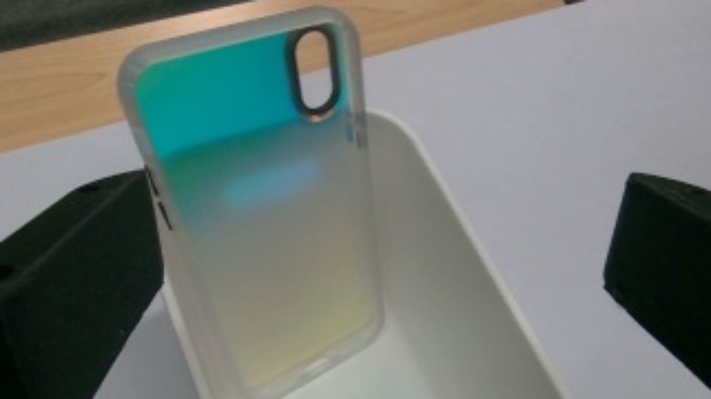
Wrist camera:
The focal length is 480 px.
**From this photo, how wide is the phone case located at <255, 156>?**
7.7 centimetres

